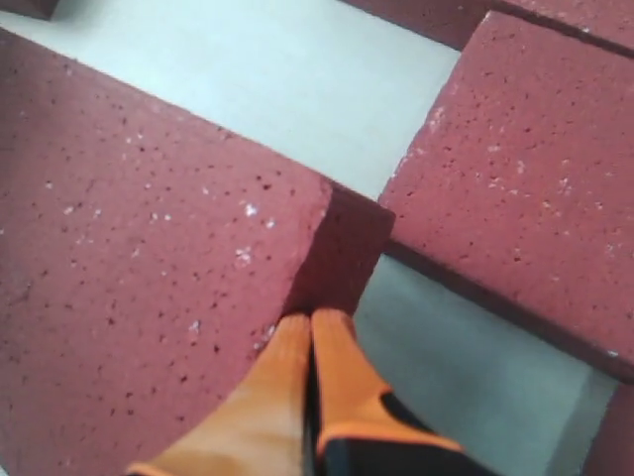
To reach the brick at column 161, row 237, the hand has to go left.
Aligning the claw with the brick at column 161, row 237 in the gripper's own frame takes 1.5 inches to the left and 0.9 inches up.
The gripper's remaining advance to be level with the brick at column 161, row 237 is 0.5 inches.
